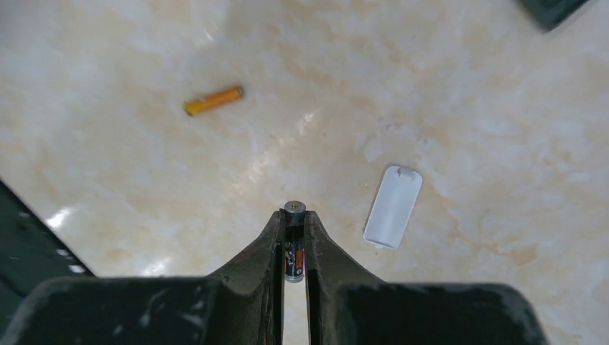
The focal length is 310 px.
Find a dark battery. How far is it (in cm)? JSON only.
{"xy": [294, 208], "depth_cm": 14.7}
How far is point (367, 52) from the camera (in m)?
0.214
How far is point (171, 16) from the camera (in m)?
0.223
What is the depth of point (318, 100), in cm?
22.3
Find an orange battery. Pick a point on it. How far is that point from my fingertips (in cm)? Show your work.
Where the fingertips would meet: at (296, 217), depth: about 14.9 cm
Orange battery: at (231, 95), depth: about 22.0 cm
Forward = object depth - fingertip depth = 22.0 - 14.9 = 7.1 cm
Right of the fingertips: about -4.8 cm
Down from the fingertips: about -7.7 cm
Total distance = sqrt(forward^2 + right^2 + down^2) = sqrt(7.1^2 + (-4.8)^2 + (-7.7)^2) = 11.5 cm
